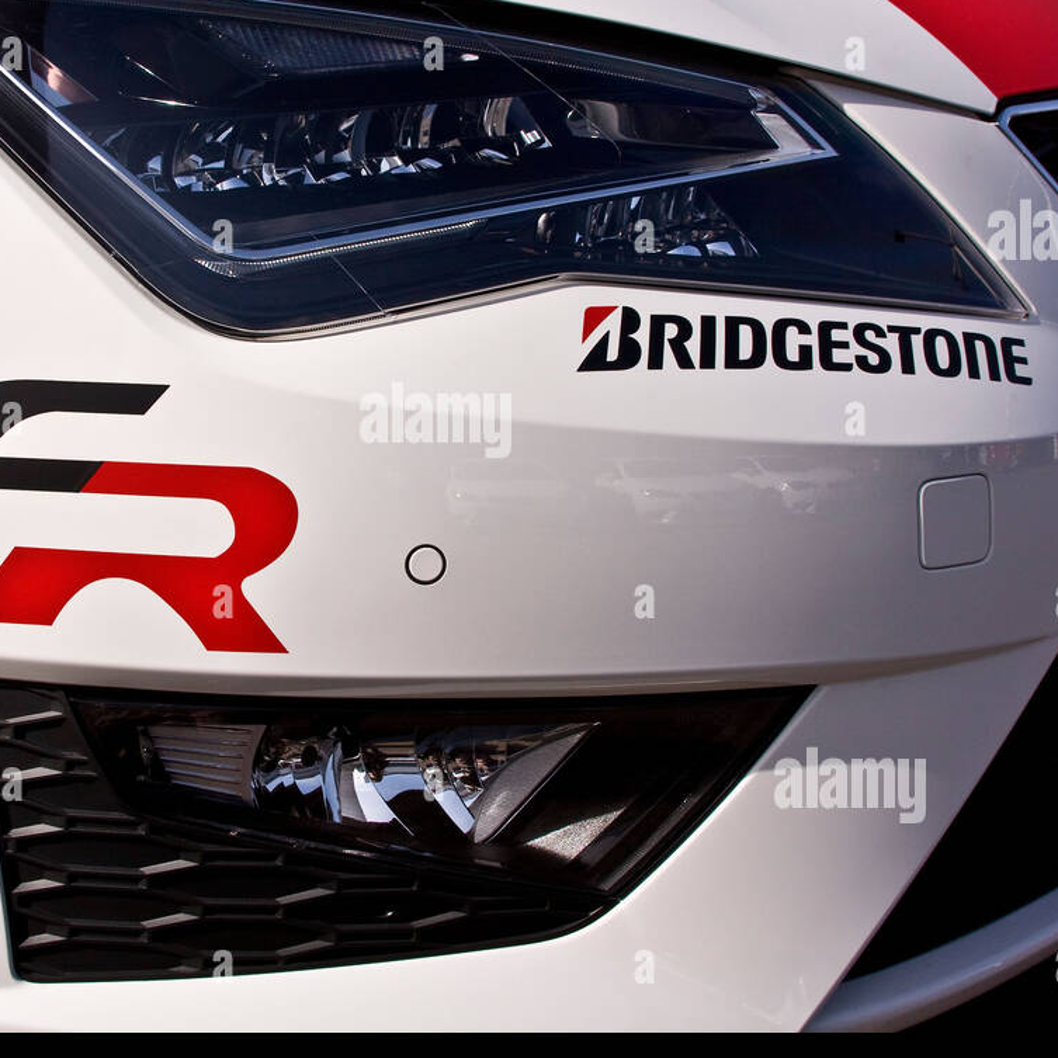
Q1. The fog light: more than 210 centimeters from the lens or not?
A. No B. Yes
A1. A

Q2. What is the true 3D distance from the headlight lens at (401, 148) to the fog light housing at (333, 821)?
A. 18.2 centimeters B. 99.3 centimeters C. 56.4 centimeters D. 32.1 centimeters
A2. D

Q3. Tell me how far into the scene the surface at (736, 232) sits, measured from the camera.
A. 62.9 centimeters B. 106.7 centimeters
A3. B

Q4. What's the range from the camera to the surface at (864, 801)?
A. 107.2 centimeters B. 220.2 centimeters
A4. A

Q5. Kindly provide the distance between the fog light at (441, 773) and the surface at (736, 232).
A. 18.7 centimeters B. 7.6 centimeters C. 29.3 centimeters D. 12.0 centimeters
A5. C

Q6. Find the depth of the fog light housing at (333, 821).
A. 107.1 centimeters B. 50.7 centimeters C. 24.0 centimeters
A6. A

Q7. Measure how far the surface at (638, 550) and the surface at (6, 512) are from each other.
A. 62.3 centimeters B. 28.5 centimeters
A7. B

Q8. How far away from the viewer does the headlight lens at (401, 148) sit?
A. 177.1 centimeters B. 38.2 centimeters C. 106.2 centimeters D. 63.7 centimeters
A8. C

